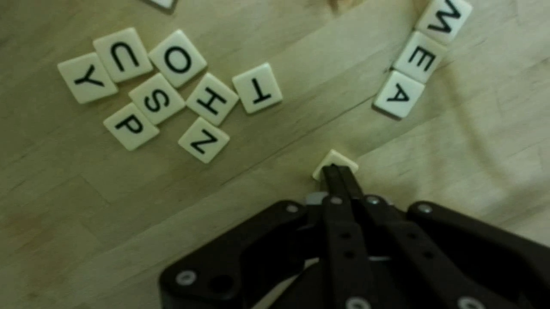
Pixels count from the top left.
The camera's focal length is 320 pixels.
the surface at [44, 28] / the surface at [295, 186] distance ... 5 inches.
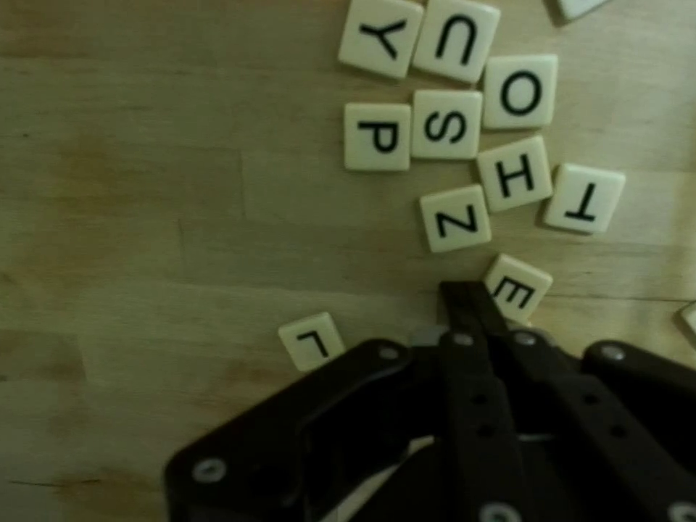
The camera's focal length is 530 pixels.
the surface at [399, 124] / the surface at [657, 198] distance ... 3 inches.
